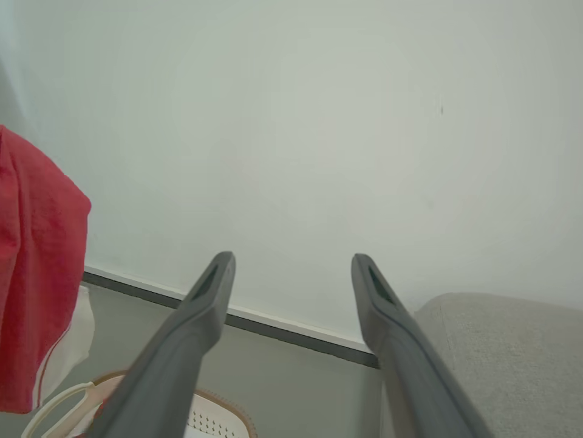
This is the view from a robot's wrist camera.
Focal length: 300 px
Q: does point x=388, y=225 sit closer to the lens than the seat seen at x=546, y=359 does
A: no
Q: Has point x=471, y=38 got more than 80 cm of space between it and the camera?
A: no
